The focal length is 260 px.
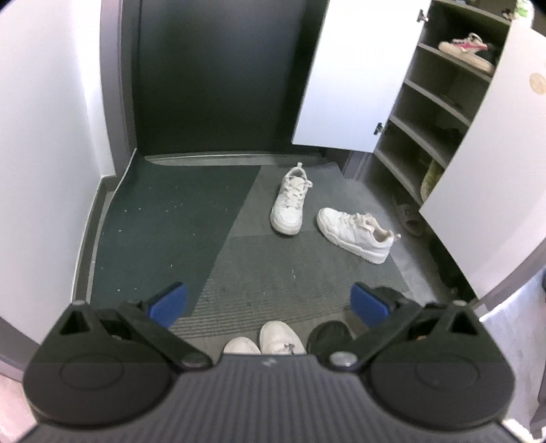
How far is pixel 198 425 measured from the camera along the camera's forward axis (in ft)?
0.12

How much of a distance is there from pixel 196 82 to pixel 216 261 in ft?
2.21

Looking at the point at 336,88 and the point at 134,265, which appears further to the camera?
the point at 336,88

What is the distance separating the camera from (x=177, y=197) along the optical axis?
846 millimetres

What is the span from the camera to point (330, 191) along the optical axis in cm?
104.6

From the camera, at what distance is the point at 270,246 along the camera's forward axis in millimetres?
791

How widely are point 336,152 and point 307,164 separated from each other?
15.9 centimetres

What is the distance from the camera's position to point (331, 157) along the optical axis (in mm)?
1191

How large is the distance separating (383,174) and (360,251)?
537 mm

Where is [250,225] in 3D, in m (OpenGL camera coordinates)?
(-0.066, 0.000, -0.833)

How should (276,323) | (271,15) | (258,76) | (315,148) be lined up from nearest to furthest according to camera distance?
(276,323) < (271,15) < (258,76) < (315,148)

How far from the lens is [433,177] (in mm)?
763

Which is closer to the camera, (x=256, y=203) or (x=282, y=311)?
(x=282, y=311)

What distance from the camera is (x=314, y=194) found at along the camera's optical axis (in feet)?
3.30

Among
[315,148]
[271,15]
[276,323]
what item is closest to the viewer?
[276,323]

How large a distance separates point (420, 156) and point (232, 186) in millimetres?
914

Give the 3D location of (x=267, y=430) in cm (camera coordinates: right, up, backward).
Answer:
(-0.1, -4.1, -3.8)

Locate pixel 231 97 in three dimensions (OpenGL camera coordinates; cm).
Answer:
(-15.6, 50.9, -91.2)

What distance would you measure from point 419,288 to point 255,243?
608 mm

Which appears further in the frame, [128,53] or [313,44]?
[313,44]

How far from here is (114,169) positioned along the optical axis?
2.514 feet

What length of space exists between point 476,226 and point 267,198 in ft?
2.41

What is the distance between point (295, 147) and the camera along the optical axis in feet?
3.82
